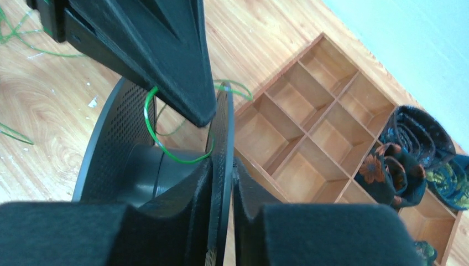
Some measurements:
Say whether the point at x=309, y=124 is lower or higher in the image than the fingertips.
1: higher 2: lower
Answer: 1
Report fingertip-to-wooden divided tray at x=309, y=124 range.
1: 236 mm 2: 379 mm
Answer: 1
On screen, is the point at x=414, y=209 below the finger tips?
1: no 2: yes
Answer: 2
